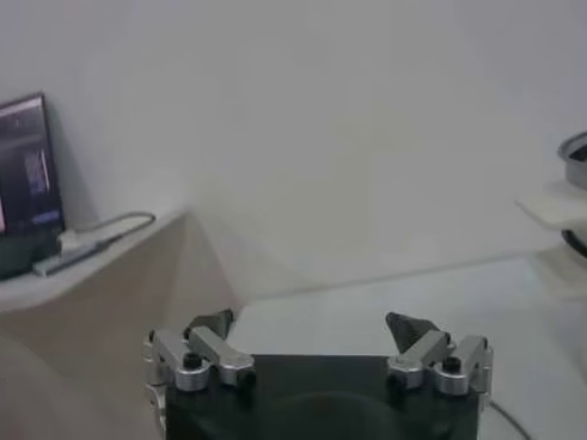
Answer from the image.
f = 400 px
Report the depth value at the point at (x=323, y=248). I'd estimate 67.7 centimeters.
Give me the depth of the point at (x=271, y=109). I'd estimate 64.7 centimeters.
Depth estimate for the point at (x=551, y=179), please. About 58.7 centimeters.
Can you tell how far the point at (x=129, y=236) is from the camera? The point at (x=129, y=236) sits about 51.7 centimeters away.
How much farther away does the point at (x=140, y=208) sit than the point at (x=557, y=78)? By about 17.5 centimeters.
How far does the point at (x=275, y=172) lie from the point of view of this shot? Somewhere near 66.8 centimeters.
